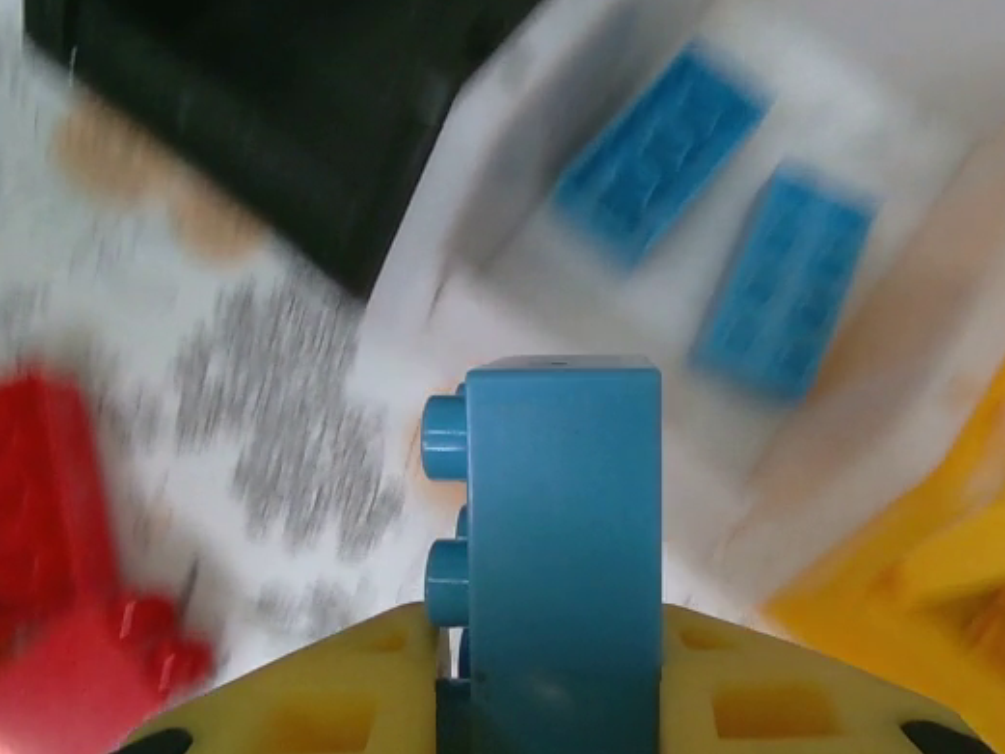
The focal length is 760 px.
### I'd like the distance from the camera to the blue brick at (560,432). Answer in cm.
7.1cm

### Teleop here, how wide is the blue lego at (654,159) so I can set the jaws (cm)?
3.2cm

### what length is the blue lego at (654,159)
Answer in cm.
6.3cm

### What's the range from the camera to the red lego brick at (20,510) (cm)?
18.6cm

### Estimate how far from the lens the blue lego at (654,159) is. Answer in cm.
21.5cm

